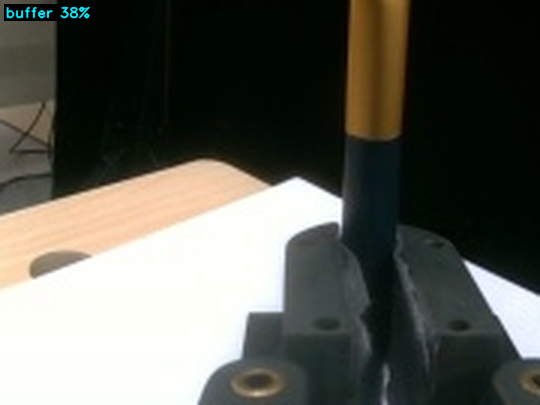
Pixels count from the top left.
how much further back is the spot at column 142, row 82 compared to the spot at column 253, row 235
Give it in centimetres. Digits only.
102.2

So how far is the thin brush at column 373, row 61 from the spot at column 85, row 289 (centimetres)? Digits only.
34.9

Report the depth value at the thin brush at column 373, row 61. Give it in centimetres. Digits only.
8.1

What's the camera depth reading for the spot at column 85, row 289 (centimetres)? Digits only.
39.9

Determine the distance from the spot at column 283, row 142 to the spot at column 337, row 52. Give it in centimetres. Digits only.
22.8

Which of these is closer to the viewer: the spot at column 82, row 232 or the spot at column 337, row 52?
spot at column 82, row 232

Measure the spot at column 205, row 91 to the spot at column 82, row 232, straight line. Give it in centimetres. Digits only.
103.9

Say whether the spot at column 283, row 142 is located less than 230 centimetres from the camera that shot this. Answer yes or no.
yes

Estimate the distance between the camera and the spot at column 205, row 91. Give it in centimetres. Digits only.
149.6

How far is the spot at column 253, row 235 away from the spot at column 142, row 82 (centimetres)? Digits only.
110.0

